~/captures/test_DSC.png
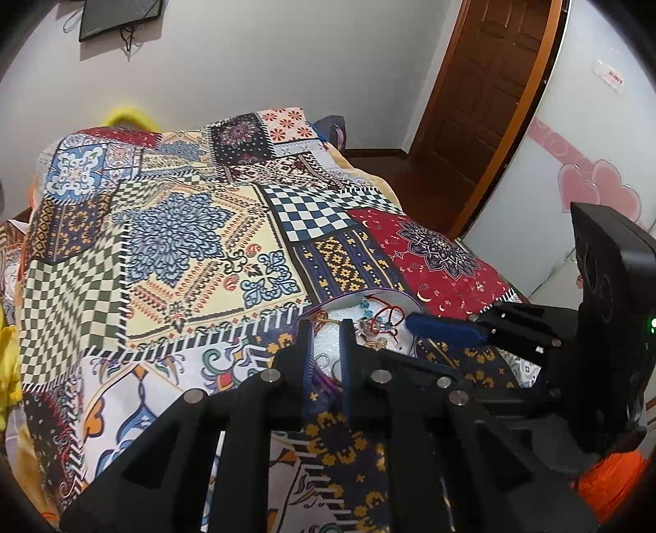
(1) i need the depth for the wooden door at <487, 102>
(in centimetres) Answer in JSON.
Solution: {"value_cm": 118.8}
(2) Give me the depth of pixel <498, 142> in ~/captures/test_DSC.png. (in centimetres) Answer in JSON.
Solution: {"value_cm": 123.0}
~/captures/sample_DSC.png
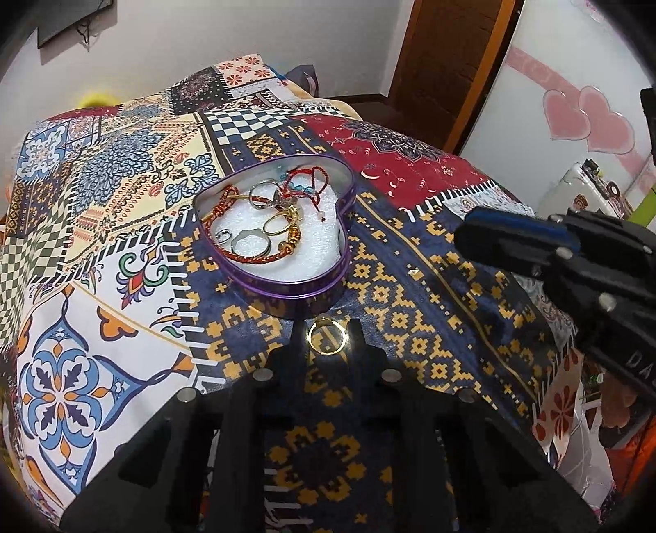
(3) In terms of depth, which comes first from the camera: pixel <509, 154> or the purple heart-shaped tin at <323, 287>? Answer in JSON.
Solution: {"value": "purple heart-shaped tin at <323, 287>"}
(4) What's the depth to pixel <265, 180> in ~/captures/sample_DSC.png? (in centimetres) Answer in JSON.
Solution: {"value_cm": 15.7}
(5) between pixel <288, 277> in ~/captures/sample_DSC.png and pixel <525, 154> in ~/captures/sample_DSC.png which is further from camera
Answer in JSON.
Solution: {"value": "pixel <525, 154> in ~/captures/sample_DSC.png"}
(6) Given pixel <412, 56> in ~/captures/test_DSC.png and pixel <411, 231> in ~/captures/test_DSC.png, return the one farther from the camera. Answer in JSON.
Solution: {"value": "pixel <412, 56> in ~/captures/test_DSC.png"}
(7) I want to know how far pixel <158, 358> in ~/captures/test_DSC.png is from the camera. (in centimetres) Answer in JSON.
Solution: {"value_cm": 15.4}
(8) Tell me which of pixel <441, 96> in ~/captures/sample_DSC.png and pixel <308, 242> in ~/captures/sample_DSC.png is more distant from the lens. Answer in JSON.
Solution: {"value": "pixel <441, 96> in ~/captures/sample_DSC.png"}
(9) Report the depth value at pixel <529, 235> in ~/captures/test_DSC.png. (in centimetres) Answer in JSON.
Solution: {"value_cm": 83.1}
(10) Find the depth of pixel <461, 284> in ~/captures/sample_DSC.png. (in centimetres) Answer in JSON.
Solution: {"value_cm": 13.7}
